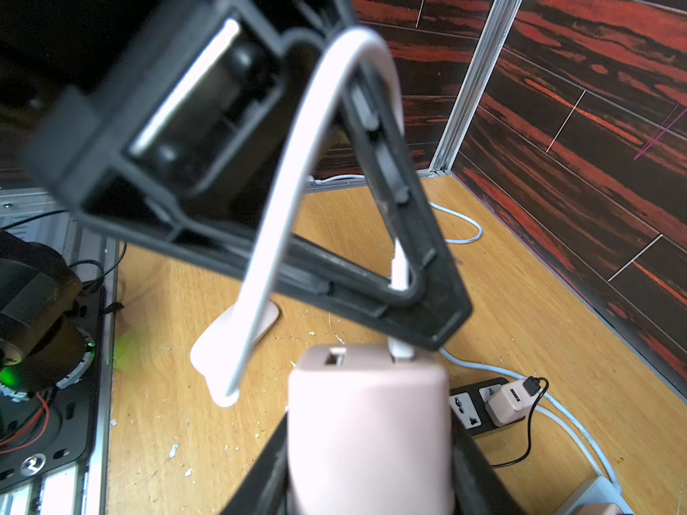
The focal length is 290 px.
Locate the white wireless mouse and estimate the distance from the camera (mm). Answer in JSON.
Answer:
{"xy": [210, 348], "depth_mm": 345}

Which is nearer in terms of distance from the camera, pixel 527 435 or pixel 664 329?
pixel 527 435

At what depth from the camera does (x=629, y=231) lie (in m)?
0.448

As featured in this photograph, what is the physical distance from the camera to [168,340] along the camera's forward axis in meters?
0.364

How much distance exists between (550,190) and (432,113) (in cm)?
31.1

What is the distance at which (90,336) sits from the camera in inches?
13.44

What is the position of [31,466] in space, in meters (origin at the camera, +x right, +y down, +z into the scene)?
(-0.269, 0.168, 0.268)

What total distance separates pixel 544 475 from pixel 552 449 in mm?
34

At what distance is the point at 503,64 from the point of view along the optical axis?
587 mm

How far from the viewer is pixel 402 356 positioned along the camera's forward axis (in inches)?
3.05

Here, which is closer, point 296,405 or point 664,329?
point 296,405

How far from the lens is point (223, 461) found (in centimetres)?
29.4

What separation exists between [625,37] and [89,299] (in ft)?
2.683

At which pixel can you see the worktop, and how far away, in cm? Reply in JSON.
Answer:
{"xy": [523, 312], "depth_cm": 47.3}

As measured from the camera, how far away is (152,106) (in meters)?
0.054

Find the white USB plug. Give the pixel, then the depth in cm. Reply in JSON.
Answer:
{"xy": [401, 348], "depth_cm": 7.8}

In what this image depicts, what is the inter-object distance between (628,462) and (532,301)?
0.741 feet

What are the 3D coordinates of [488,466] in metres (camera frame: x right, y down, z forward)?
(0.038, 0.051, 0.073)

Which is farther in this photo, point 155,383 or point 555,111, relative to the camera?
point 555,111

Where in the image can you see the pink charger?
(366, 402)

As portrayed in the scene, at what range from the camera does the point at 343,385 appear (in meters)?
0.071
